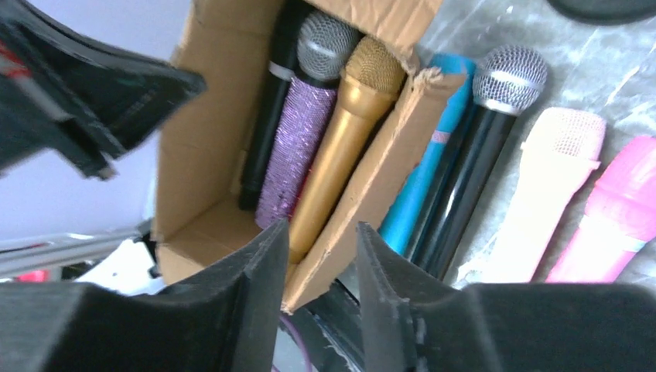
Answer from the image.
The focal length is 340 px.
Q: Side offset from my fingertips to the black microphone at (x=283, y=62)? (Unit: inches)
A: left: 1.6 in
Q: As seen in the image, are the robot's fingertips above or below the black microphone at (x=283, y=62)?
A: below
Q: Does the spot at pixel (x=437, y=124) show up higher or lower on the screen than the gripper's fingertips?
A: higher
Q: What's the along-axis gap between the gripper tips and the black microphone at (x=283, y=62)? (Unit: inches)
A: 7.5 in
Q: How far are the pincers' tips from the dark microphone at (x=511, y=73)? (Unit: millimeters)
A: 191 mm
